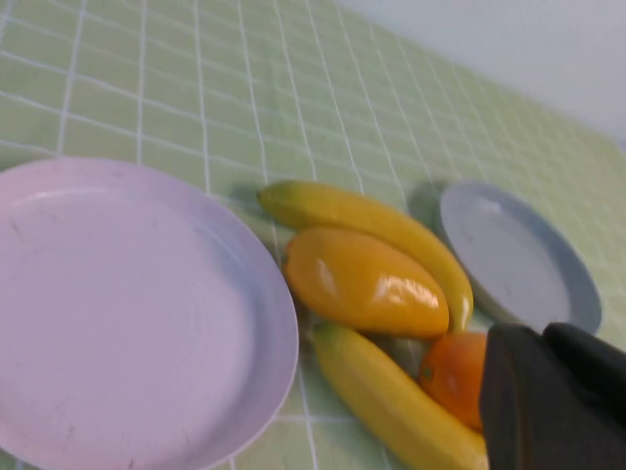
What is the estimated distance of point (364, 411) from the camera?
332 millimetres

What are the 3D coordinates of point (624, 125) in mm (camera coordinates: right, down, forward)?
(519, -202, 988)

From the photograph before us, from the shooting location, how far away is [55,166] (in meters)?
0.32

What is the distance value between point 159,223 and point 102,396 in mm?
115

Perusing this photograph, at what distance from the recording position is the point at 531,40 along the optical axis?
830 millimetres

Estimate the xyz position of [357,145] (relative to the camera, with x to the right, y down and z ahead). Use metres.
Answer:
(0.044, -0.095, 0.549)

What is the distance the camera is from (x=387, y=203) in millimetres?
516

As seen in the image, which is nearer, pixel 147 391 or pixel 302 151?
pixel 147 391

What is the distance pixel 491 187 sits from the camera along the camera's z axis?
0.62m

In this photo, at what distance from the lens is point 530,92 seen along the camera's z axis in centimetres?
89.9

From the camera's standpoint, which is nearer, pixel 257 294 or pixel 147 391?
pixel 147 391

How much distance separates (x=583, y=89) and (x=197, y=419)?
0.85 metres

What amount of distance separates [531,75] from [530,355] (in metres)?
0.88

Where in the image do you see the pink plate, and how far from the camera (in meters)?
[118,313], 0.307 meters

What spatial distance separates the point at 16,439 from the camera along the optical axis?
241 mm

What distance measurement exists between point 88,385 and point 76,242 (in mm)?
82

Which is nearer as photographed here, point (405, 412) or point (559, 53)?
point (405, 412)

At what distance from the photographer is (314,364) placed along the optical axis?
356mm
